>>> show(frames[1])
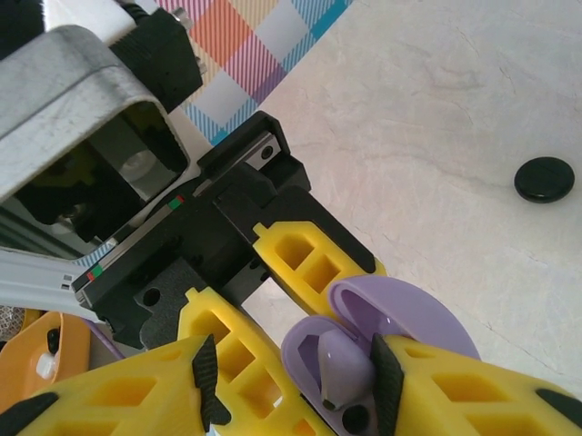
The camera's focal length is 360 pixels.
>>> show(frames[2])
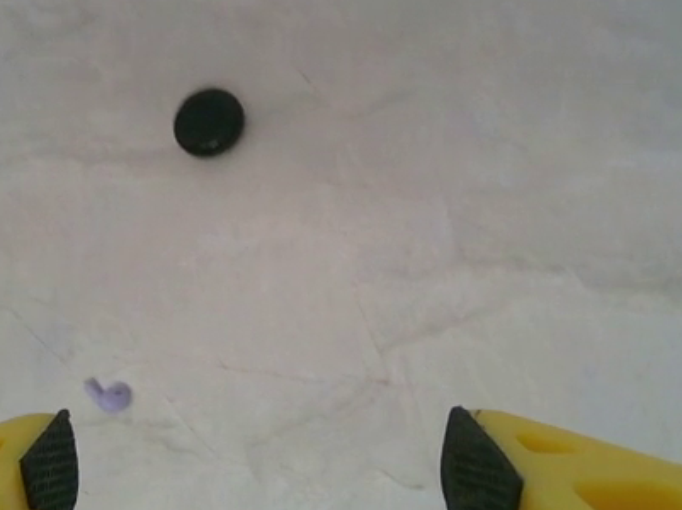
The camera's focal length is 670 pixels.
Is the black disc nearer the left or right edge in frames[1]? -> right
